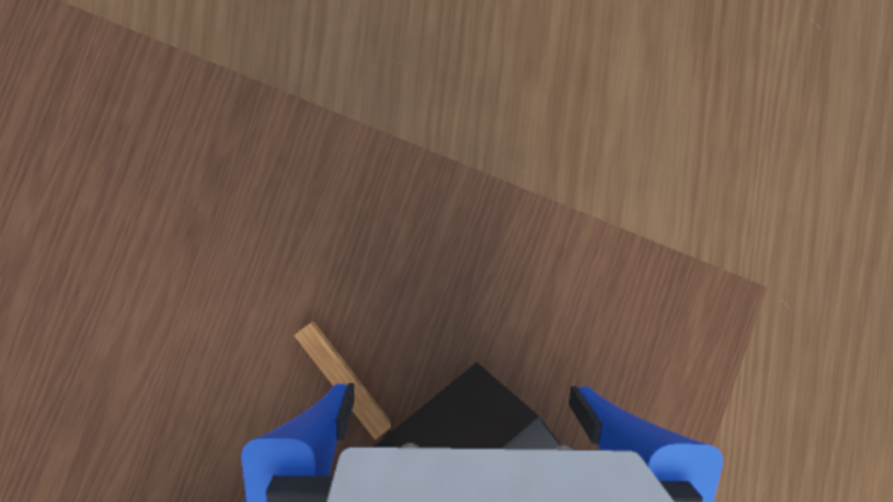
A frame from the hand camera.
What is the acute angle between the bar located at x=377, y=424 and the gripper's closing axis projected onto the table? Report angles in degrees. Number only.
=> 53
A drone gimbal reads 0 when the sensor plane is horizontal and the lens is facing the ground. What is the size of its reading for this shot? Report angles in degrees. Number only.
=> 11
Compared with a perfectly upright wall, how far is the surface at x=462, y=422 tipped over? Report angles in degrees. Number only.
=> 0
